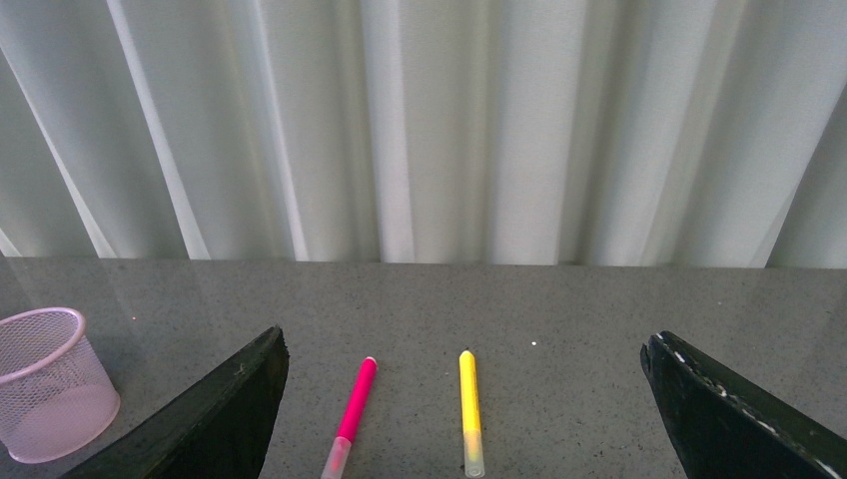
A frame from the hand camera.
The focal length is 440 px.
gripper-frame up/down to the pink pen @ (343, 443)	0.26 m down
the pink pen @ (343, 443) offset left or right	0.08 m to the left
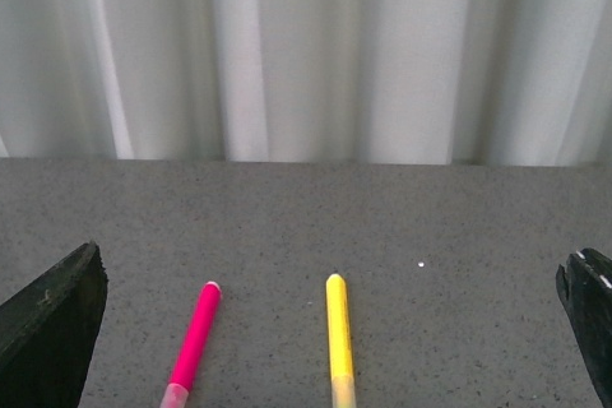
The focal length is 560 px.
gripper-frame up/down to the pink pen @ (198, 334)	0.26 m down
the pink pen @ (198, 334) offset left or right	0.07 m to the left
